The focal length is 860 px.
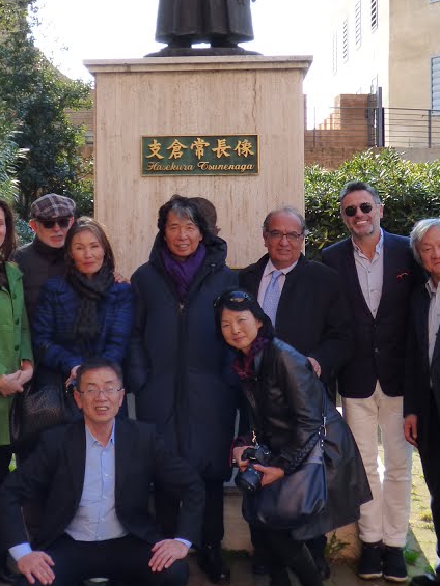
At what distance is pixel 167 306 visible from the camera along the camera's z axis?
3.75 metres

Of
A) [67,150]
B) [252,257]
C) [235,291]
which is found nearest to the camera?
[235,291]

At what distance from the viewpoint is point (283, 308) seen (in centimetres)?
381

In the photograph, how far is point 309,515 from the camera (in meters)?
3.53

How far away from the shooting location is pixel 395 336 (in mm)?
3926

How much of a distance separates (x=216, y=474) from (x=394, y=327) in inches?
40.3

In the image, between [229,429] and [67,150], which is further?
[67,150]

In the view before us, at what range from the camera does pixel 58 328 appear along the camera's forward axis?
3720 millimetres

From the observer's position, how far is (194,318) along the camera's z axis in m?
3.73

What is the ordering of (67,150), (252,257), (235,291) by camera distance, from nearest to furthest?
(235,291) → (252,257) → (67,150)

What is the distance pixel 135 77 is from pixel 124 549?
238 cm

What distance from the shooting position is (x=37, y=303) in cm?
378

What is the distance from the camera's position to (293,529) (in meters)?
3.55

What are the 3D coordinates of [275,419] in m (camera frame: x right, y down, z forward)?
(0.22, 0.50, 3.53)

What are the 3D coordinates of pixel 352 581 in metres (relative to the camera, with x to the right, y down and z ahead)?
(0.59, 1.30, 4.09)

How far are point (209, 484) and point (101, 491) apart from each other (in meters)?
0.56

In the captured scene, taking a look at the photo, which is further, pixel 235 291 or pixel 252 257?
pixel 252 257

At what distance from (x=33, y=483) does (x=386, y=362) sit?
1617 mm

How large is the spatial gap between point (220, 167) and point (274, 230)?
0.86 meters

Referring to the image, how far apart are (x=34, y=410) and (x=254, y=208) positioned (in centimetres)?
162

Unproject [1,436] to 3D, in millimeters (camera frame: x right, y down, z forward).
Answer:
(-950, 620, 3739)

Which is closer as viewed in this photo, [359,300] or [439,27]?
[359,300]

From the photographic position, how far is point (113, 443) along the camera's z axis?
358 cm
